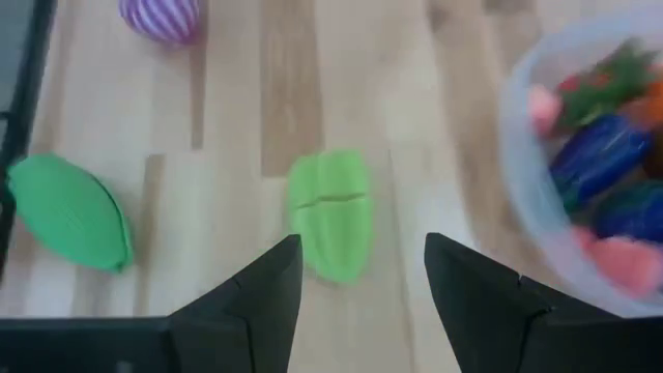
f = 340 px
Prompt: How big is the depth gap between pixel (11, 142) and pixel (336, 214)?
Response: 7.5 centimeters

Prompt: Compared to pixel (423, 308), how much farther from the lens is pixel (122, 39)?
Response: 7.6 centimeters

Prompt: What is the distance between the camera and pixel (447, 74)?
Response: 24.7 centimeters

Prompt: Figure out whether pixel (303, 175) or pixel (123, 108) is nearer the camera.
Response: Pixel (303, 175)

